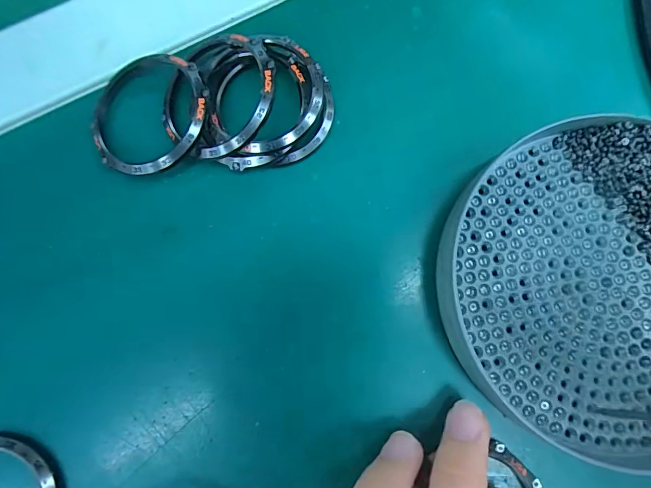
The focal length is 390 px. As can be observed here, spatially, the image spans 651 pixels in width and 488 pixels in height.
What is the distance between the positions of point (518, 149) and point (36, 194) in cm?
27.1

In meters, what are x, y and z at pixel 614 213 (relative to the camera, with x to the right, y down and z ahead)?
(0.104, -0.011, 0.142)

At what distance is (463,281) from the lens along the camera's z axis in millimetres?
136

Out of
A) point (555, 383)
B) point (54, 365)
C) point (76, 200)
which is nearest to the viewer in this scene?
point (555, 383)

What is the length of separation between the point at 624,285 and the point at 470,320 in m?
0.06

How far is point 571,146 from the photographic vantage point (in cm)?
14.4

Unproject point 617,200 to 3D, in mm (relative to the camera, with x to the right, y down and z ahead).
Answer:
(105, -15, 141)

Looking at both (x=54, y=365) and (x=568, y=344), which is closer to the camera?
(x=568, y=344)

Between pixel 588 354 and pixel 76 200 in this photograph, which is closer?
pixel 588 354

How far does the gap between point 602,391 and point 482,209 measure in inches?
2.86

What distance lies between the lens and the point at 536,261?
0.14 metres

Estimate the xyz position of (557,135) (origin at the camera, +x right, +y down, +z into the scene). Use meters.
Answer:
(0.086, -0.041, 0.146)

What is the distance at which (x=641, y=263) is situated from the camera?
0.14 meters

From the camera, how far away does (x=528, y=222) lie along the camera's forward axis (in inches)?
5.54

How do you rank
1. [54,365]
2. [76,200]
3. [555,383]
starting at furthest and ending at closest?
[76,200], [54,365], [555,383]

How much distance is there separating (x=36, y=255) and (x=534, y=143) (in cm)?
25.9

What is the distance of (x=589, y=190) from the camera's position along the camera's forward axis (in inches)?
5.62

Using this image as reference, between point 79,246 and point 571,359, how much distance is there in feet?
0.97

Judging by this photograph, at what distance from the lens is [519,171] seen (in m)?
0.14

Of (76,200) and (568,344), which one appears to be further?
(76,200)

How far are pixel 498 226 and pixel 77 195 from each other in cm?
28.3

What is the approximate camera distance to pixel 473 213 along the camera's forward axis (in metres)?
0.14

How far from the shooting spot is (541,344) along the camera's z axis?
134mm
